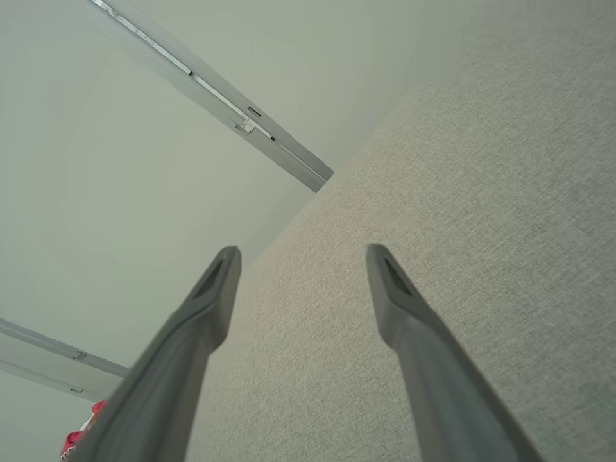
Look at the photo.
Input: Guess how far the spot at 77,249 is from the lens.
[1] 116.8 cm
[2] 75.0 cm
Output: 2
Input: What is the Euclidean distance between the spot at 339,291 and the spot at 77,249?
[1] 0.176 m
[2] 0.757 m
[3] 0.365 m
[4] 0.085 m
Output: 2
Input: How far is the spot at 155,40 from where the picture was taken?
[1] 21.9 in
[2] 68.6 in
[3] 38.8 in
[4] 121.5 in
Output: 1
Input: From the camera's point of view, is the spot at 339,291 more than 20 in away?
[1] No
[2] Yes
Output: 1
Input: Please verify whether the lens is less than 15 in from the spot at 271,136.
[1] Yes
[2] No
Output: 2
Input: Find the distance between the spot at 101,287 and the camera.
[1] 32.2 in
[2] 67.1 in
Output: 1
